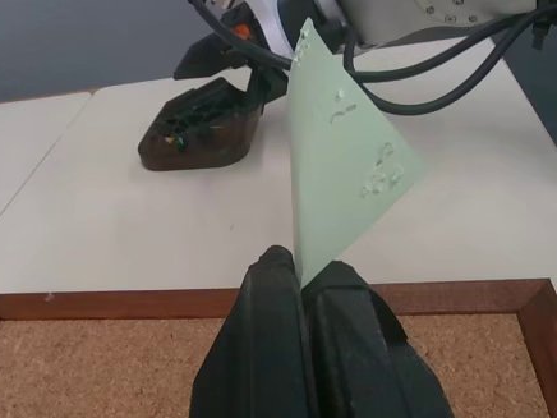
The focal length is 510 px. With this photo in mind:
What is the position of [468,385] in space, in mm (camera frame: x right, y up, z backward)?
(74, -70, -199)

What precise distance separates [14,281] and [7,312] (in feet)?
0.153

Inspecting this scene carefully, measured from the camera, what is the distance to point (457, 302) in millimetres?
229

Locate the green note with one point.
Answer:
(346, 152)

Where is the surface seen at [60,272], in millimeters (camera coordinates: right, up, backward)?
(-139, -41, -310)

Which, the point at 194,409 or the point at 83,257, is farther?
the point at 83,257

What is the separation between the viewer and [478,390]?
19.6 cm

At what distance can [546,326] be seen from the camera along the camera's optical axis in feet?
0.699

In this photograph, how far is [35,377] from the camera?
231 mm

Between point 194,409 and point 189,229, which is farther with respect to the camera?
point 189,229

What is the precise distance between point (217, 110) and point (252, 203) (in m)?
0.090

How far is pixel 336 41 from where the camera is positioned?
31.1cm

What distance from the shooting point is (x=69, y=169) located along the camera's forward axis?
41.9 cm

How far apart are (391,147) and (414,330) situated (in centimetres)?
15.5

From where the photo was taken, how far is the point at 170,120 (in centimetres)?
39.1

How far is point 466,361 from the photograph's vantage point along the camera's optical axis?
207 mm

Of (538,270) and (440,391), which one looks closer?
(440,391)

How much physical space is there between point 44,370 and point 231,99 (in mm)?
234
